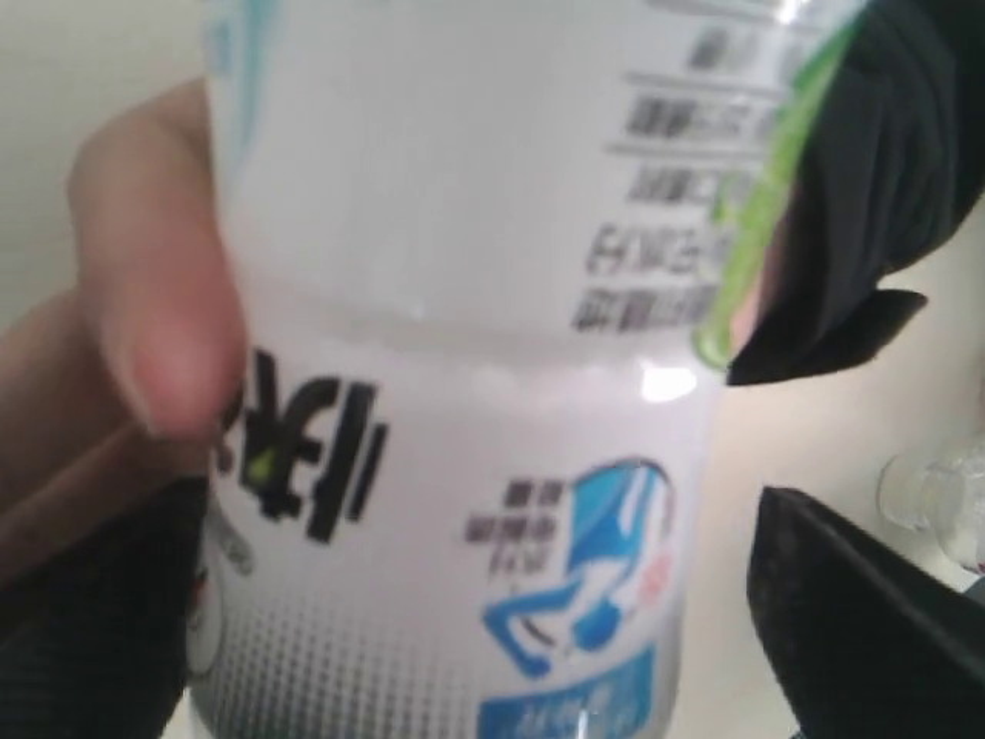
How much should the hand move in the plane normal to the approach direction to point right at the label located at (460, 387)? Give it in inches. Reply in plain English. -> To point right at the label located at (460, 387), I need to shift 0.2 inches left and 1.7 inches up.
